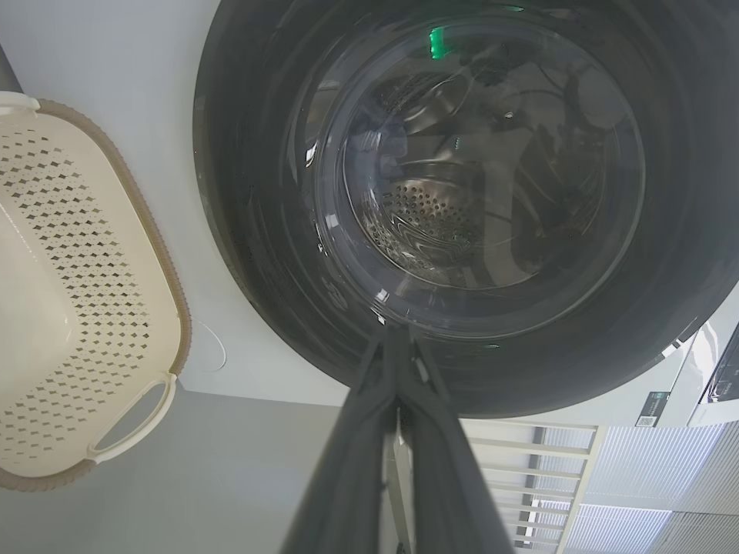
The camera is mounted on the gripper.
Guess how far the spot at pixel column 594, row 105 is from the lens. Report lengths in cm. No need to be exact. 27 cm, roughly.
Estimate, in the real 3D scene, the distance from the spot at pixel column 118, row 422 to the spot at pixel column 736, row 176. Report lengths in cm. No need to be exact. Around 54 cm.
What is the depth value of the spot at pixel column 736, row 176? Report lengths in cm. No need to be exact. Maybe 22 cm.
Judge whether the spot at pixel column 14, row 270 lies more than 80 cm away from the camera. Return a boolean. false
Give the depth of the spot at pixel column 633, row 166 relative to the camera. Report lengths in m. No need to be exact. That's 0.28 m.
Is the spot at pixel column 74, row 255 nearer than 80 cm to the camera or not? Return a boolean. true
